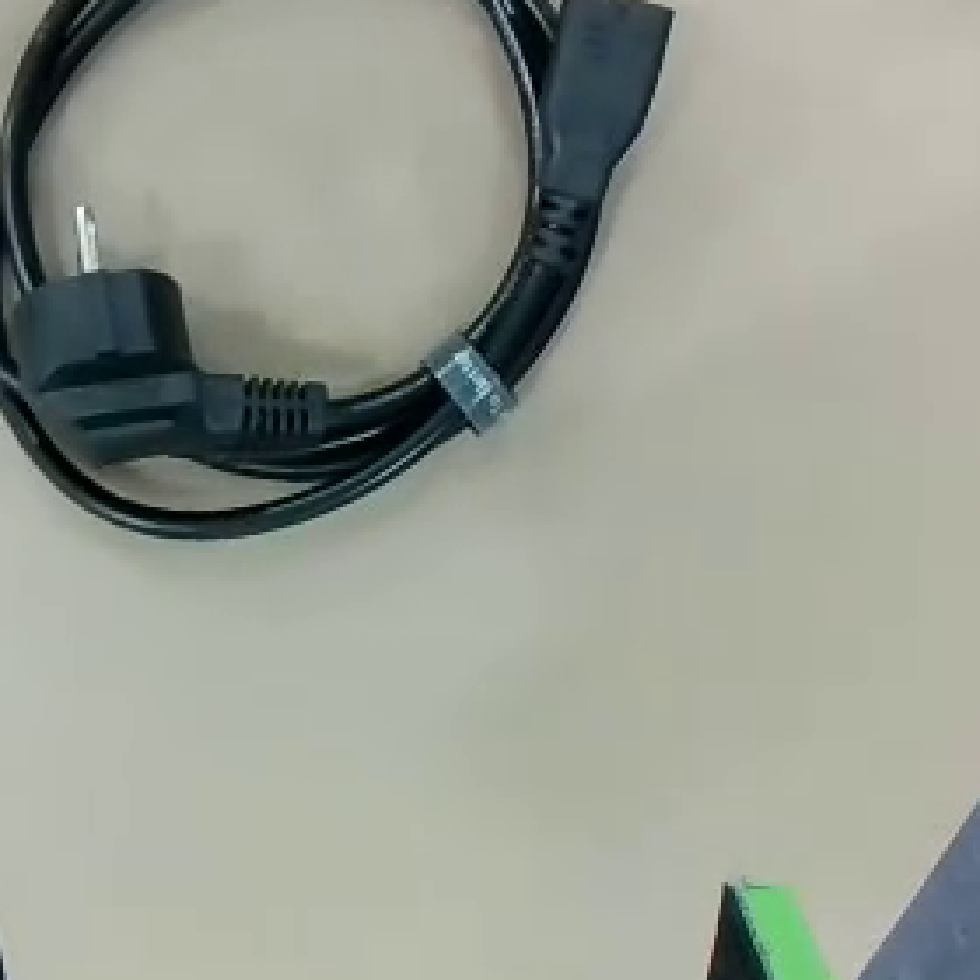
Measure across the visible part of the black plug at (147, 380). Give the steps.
Physical size ~ 5.6 cm
Edge pixels: (28, 291), (241, 450)
Apparent size = sqrt((241 - 28)**2 + (450 - 291)**2) = 266 px
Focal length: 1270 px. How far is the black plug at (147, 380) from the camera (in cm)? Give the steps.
Distance = focal length * physical size / apparent size = 1270 * 5.6 / 266 = 26.7 cm
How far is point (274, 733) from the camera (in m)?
0.307
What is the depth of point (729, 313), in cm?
27.9
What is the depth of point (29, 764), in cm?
31.3
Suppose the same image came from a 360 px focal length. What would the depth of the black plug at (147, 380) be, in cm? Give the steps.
Distance = focal length * physical size / apparent size = 360 * 5.6 / 266 = 7.6 cm
